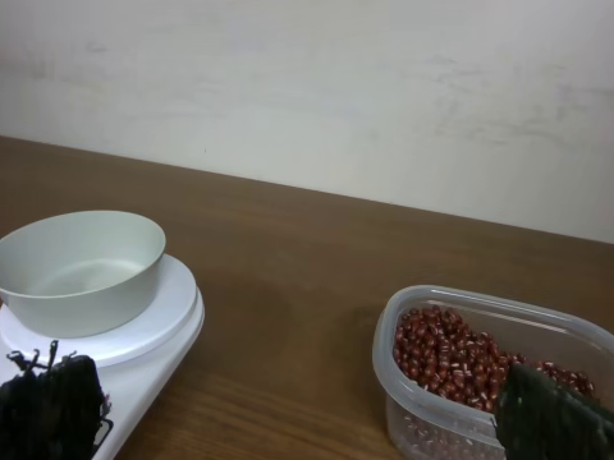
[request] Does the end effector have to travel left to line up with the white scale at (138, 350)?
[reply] Yes
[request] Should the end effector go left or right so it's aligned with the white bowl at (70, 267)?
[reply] left
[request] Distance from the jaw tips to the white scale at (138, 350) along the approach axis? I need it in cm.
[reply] 15.5
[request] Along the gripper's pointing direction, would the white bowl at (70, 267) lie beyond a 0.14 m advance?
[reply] Yes
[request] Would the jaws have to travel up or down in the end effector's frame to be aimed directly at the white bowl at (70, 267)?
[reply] down
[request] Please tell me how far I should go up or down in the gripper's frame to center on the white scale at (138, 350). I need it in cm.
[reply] 12.6 down
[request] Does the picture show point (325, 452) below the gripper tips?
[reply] Yes
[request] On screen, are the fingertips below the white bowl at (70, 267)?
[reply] Yes
